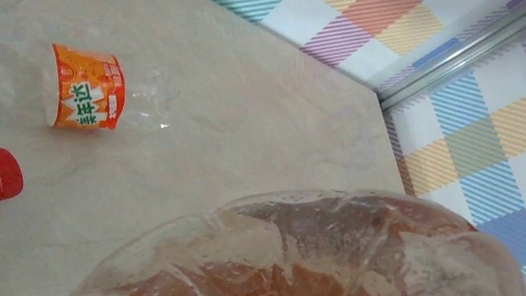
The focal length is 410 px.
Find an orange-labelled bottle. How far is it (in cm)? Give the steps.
Location: (88, 87)
Edge pixels: (83, 129), (84, 49)
Span in pixels = sqrt((84 - 83)^2 + (129 - 49)^2) = 80 px
Actual span ≈ 5.5 cm
Distance = focal length * actual span / span in pixels = 410 * 5.5 / 80 = 28.2 cm
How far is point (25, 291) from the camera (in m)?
0.251
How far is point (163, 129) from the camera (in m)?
0.375
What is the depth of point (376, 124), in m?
0.731
